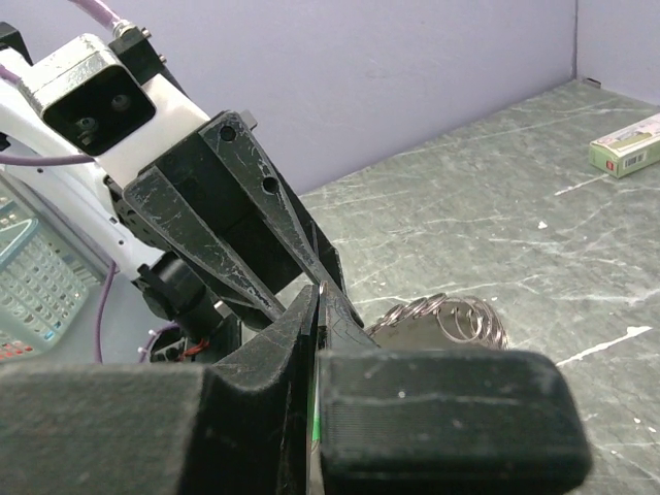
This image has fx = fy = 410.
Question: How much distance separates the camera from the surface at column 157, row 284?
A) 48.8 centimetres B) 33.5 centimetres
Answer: A

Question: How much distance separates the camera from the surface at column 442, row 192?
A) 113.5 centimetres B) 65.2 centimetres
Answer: B

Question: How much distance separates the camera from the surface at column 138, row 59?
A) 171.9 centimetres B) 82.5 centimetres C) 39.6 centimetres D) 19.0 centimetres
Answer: D

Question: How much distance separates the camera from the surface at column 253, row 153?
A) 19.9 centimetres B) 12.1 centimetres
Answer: A

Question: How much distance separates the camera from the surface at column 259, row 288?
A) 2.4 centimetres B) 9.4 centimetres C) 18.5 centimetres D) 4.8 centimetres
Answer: C

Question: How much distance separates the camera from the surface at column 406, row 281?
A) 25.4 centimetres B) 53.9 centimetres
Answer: B

